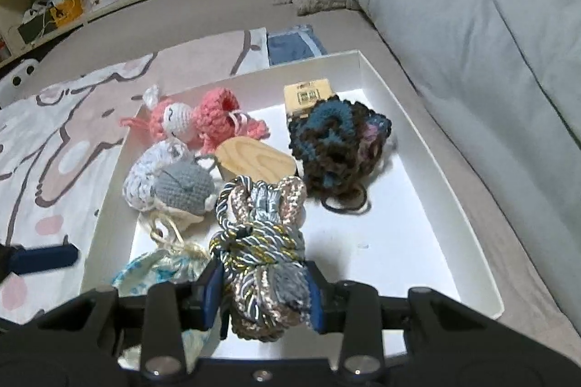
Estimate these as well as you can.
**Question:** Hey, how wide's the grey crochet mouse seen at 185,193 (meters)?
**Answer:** 0.051

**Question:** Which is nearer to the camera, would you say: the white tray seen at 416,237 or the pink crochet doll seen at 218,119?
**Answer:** white tray

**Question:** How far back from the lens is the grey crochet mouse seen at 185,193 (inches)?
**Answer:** 10.2

